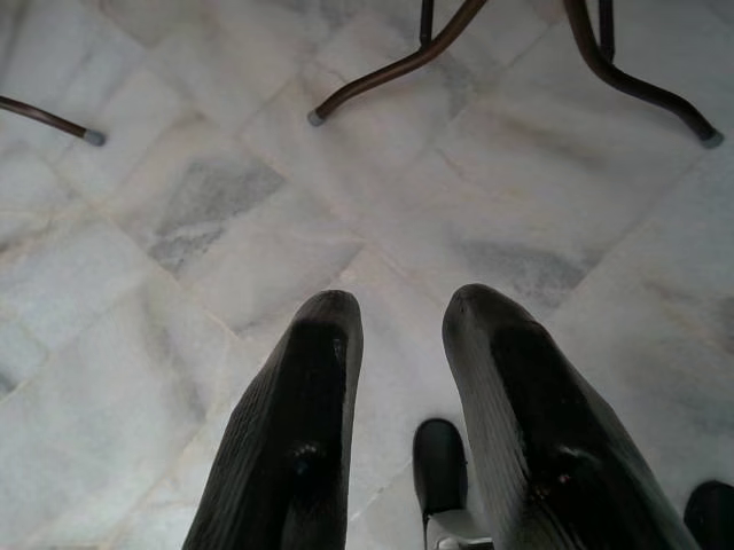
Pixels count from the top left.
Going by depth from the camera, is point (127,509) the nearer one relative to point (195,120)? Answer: Yes.
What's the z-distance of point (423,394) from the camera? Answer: 68.7 centimeters.
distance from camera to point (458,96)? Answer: 82.0 centimeters.
